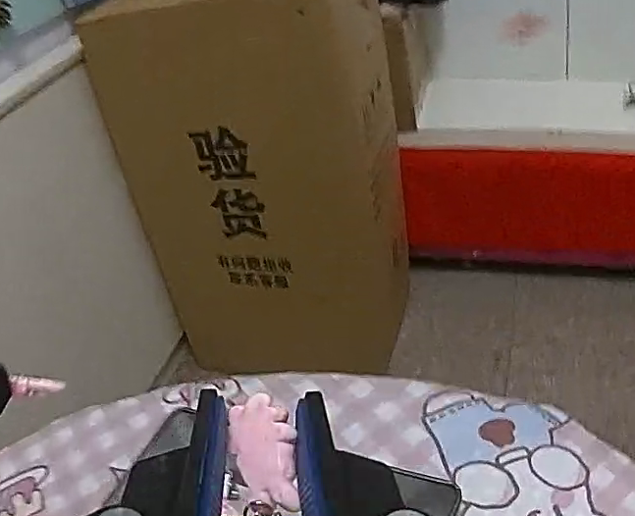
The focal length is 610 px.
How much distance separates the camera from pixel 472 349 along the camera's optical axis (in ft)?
4.22

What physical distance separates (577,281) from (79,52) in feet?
3.94

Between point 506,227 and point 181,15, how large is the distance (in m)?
0.84

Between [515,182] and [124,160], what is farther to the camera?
[515,182]

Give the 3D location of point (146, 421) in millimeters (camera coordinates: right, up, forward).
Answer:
(-106, -103, 362)

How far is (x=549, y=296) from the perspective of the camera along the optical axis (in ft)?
4.47

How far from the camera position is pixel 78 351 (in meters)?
1.01

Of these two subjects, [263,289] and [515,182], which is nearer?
[263,289]

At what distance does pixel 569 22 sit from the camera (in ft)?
4.32

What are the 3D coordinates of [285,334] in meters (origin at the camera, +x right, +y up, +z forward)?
(-0.064, -0.152, 1.211)

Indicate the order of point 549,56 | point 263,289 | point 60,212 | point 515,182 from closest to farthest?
point 60,212 → point 263,289 → point 515,182 → point 549,56

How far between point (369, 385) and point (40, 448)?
216 millimetres

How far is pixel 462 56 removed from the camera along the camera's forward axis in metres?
1.46

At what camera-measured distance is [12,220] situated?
84.0 cm

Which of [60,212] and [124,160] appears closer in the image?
[60,212]

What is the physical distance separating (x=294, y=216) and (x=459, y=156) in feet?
1.43

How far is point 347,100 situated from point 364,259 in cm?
29.4

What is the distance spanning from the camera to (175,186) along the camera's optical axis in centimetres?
105.3

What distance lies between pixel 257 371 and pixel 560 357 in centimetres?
66.3

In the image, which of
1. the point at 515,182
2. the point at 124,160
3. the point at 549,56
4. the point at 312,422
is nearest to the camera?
the point at 312,422

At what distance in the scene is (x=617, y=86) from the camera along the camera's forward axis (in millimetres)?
1323

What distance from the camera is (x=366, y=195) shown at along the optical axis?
1.01 meters

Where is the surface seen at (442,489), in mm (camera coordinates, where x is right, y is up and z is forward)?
(52, -92, 228)
